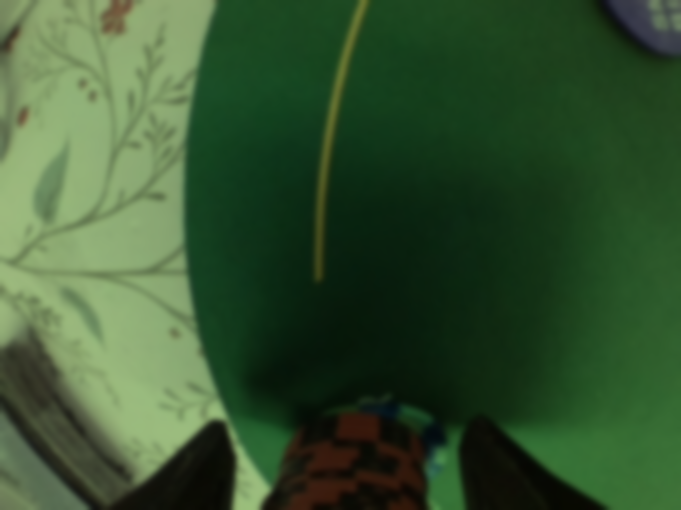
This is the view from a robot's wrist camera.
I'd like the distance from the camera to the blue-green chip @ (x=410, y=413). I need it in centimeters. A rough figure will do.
10 centimetres
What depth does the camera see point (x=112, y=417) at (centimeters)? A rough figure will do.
11 centimetres
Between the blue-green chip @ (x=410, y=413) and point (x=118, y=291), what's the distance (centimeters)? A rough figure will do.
10 centimetres
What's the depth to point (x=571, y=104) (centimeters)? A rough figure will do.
7 centimetres
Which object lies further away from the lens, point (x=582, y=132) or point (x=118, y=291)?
point (x=118, y=291)
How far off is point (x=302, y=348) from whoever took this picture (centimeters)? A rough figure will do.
10 centimetres
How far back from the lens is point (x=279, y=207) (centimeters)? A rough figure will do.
9 centimetres
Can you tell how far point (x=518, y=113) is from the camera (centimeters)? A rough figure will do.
8 centimetres
